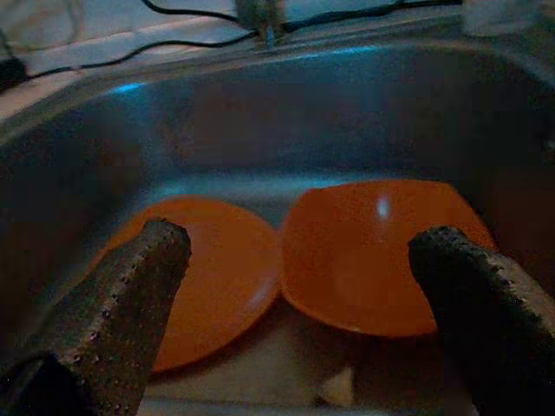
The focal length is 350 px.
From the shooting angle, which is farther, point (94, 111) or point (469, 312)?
point (94, 111)

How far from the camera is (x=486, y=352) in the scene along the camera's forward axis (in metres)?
0.072

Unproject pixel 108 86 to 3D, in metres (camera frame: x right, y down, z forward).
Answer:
(-0.209, -0.143, 0.424)

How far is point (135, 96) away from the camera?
41.7cm

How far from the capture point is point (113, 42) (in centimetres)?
49.0

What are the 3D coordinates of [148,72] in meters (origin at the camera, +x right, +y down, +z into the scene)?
(-0.161, -0.162, 0.428)

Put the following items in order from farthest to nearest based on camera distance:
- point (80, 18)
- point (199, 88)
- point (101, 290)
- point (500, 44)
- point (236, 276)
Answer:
point (80, 18) > point (199, 88) > point (236, 276) > point (500, 44) > point (101, 290)

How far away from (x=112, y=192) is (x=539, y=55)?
0.447m

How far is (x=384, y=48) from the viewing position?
337 millimetres

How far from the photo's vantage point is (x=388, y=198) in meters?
0.361

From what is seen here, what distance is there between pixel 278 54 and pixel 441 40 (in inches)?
6.34

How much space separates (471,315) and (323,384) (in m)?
0.232

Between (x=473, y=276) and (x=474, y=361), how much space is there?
19 millimetres

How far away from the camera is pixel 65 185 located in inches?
15.30

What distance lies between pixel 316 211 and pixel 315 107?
4.66 inches

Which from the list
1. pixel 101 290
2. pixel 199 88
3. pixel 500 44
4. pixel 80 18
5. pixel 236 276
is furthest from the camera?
pixel 80 18

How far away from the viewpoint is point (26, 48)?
20.29 inches

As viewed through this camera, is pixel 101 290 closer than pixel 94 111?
Yes

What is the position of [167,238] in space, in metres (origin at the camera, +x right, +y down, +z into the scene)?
(-0.028, 0.009, 0.086)

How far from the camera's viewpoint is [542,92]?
221 mm

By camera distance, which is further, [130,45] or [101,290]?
[130,45]

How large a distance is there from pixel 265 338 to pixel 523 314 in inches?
10.93

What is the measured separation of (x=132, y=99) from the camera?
1.370 feet
